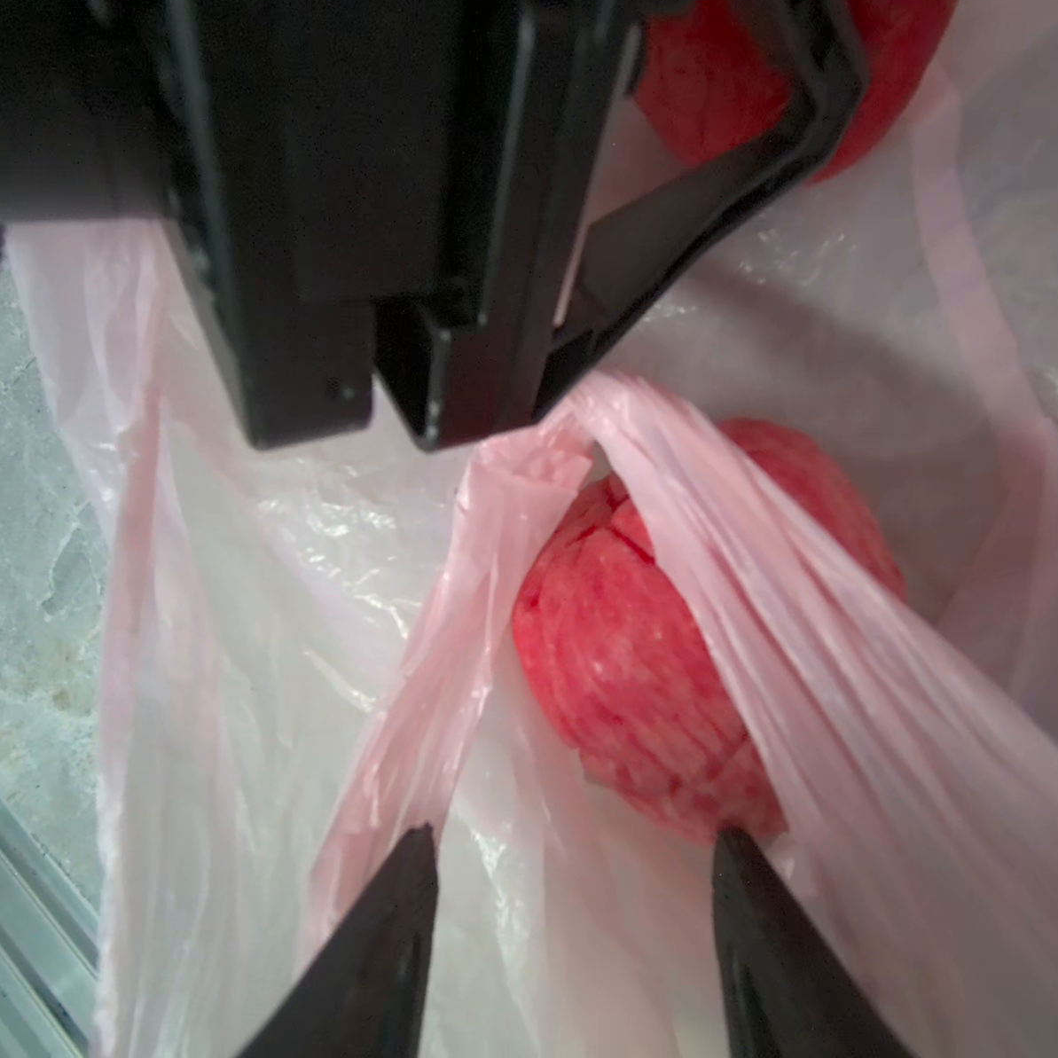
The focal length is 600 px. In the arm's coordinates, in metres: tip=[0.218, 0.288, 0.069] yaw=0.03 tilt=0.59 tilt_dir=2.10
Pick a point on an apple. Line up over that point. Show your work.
Apple: pixel (629, 656)
Spot straight below the gripper: (631, 807)
Gap right in the picture ≈ 0.002 m
Gap up in the picture ≈ 0.029 m
Picture right, in the arm's axes = (cos(yaw), sin(yaw)) = (cos(0.03), sin(0.03)) = (1.000, 0.030)
Picture up, in the arm's axes = (-sin(yaw), cos(yaw)) = (-0.030, 1.000)
Move = gap right × picture right + gap up × picture up = 0.002 × (1.000, 0.030) + 0.029 × (-0.030, 1.000) = (0.001, 0.029) m
Goal = tip + move = (0.218, 0.288) + (0.001, 0.029) = (0.219, 0.317) m
Length of the move = √(0.001² + 0.029²) = 0.029 m
Lined up before the move (within 0.02 m)? 0.029 ≥ 0.02, so no
